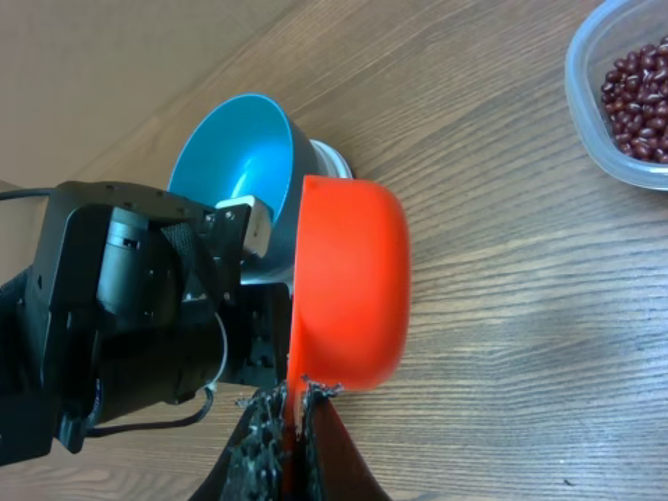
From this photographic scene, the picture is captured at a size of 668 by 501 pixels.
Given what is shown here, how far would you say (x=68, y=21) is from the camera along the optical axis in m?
0.546

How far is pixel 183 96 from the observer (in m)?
0.672

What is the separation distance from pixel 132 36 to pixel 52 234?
0.494 meters

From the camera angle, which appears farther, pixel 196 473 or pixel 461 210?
pixel 196 473

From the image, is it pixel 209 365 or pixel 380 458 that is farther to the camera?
pixel 380 458

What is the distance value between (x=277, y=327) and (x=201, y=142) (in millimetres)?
231

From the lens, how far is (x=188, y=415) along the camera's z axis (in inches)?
19.10

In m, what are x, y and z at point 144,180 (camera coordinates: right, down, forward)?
(-0.296, -0.109, 0.682)

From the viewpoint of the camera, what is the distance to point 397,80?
0.424 m

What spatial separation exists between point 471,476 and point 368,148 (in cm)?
27.9

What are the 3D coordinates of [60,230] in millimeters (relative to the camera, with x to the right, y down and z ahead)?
(-118, -9, 187)

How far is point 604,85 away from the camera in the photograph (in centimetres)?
27.5

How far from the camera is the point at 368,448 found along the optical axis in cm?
35.1

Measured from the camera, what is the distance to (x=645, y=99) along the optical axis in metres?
0.257

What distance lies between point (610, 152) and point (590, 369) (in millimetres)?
129

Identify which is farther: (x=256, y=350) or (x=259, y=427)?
(x=256, y=350)

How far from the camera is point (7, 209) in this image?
0.902m

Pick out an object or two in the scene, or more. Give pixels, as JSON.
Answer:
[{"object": "clear tub", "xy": [585, 96]}, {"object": "orange scoop", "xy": [347, 284]}]
